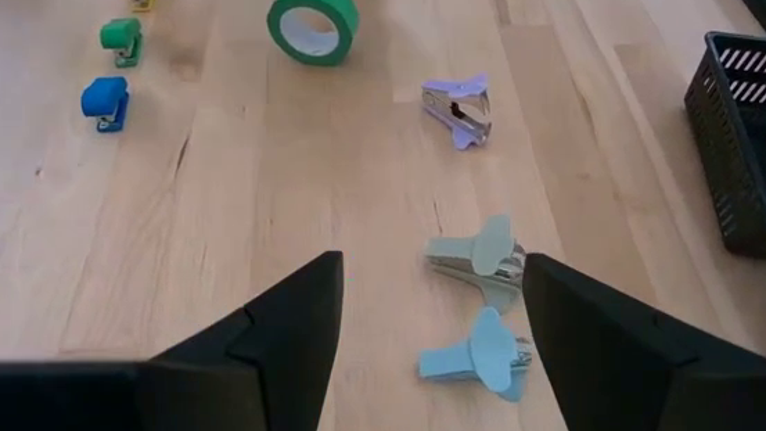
(1) length the blue stapler located at <104, 94> please
Solution: 36 mm
(2) At what distance from the camera does the blue stapler located at <104, 94> appear?
Solution: 292 mm
(3) Could you work out the distance between the black basket located at <763, 107> and the blue stapler located at <104, 94>?
Solution: 471 mm
